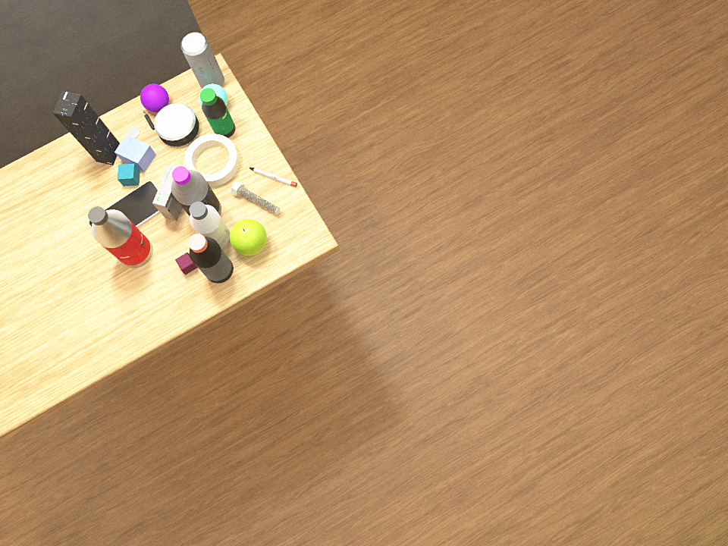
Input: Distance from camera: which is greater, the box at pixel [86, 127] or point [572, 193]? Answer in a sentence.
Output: In this photo, of the box at pixel [86, 127] and point [572, 193], the more distant one is point [572, 193].
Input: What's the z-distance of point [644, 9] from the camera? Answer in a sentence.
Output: Along the camera's viewing axis, point [644, 9] is 2.31 m out.
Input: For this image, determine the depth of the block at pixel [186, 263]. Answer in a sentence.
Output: The z-distance from the camera to the block at pixel [186, 263] is 1.36 m.
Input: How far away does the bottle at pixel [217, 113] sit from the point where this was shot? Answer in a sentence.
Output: The image puts the bottle at pixel [217, 113] at a depth of 1.39 m.
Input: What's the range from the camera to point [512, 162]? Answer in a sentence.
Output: The camera's distance to point [512, 162] comes out to 2.17 m.
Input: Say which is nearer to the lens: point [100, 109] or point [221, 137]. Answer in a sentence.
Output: Between point [221, 137] and point [100, 109], the nearer to the camera turns out to be point [221, 137].
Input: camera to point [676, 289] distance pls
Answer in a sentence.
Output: The scene depth at point [676, 289] is 2.01 m.
